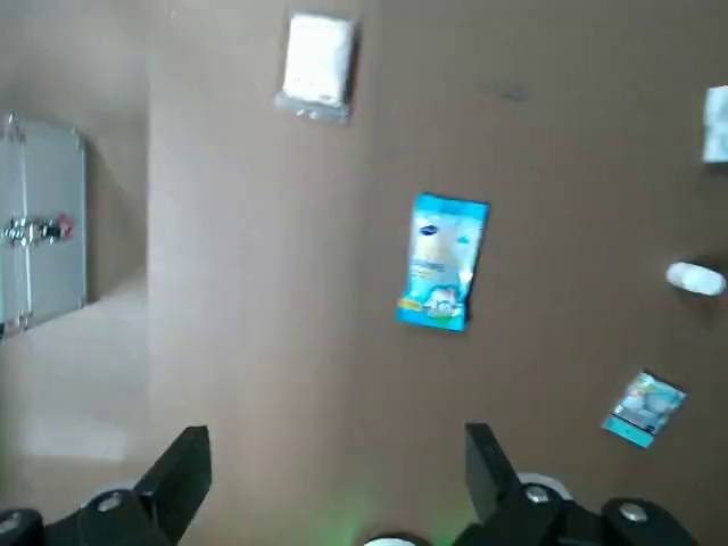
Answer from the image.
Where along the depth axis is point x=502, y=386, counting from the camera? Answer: ~634mm
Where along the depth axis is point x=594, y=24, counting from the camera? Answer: ~535mm
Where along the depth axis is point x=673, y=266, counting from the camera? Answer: ~585mm
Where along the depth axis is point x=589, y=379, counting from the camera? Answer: ~625mm
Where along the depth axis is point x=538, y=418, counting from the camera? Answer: ~640mm
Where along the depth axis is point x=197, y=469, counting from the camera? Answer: ~130mm
